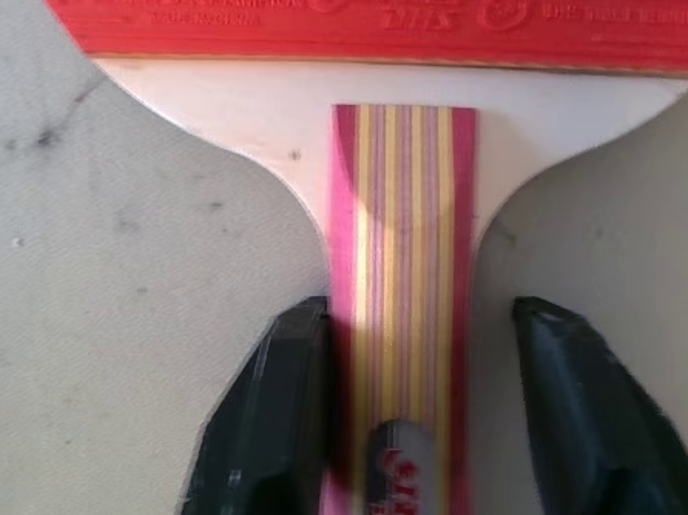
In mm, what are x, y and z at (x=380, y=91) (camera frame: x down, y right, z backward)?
(-28, 6, -103)

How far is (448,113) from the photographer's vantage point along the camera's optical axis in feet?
0.330

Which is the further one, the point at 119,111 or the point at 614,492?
the point at 119,111

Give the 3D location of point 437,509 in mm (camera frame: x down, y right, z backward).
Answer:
(43, 16, -101)

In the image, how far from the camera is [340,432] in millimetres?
102

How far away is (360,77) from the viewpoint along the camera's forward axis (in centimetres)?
10.3

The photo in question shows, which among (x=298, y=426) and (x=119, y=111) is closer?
(x=298, y=426)

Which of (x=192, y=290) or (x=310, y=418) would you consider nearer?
(x=310, y=418)

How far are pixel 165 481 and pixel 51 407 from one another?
0.028 metres

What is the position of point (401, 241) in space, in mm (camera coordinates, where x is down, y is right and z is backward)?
(-3, 10, -99)

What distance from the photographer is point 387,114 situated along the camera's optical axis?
101 millimetres

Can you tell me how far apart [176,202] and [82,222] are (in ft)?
0.065

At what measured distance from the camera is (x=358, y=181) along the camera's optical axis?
3.94 inches

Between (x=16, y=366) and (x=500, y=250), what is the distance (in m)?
0.101

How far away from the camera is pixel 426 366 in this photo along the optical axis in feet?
0.328

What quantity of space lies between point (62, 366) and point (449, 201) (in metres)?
0.085

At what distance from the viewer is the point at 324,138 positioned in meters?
0.104

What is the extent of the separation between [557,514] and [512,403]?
3.3cm

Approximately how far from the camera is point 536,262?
119 mm

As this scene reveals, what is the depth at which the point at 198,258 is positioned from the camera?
0.124m

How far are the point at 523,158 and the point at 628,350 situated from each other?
0.046 meters
